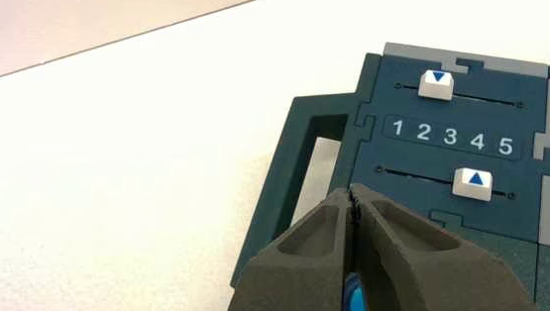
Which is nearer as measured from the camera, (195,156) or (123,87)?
(195,156)

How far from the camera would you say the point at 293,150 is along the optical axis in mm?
253

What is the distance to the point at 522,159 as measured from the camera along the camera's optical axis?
0.719 feet

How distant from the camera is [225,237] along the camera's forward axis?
1.102 feet

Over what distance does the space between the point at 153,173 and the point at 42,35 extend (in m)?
0.19

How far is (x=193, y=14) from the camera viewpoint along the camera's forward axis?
0.44 metres

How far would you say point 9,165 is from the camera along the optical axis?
1.358ft

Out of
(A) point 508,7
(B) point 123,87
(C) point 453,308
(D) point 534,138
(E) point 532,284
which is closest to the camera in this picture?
(C) point 453,308

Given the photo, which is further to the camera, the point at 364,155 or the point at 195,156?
the point at 195,156

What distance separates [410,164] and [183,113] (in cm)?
23.0

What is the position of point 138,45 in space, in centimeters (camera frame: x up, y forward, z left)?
(11.3, 44.6, 13.7)

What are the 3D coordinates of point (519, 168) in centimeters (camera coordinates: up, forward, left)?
(-0.7, 21.8, -13.1)

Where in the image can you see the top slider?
(437, 83)

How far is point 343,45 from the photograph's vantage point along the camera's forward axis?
1.276 ft

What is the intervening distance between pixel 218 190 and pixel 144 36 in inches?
7.85

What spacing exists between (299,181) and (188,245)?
0.13 metres

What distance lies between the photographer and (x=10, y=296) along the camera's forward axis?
1.171 ft

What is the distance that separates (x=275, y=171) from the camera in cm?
25.0
